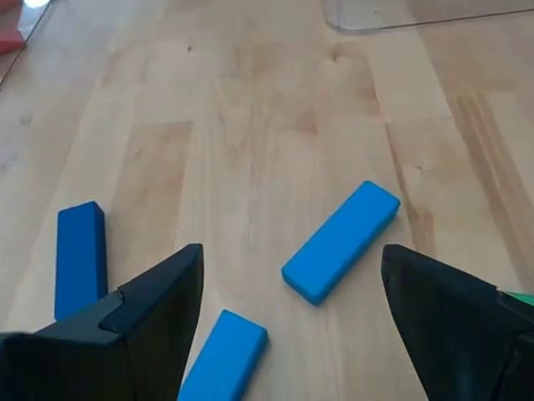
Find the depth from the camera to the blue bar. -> 19.3 cm
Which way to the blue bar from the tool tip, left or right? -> Right
